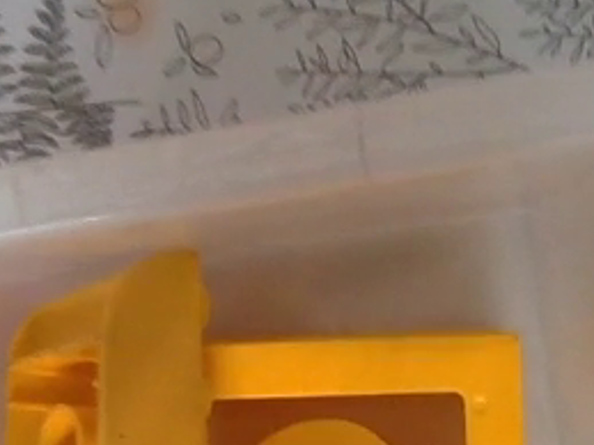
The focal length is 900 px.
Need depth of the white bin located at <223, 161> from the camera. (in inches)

4.4

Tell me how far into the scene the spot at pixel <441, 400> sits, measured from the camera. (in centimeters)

14.9

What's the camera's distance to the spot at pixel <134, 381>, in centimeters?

13.5

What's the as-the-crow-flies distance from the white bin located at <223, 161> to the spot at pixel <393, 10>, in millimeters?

91

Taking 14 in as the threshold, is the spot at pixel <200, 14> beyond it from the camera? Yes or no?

No.

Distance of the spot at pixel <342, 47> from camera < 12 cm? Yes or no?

No.

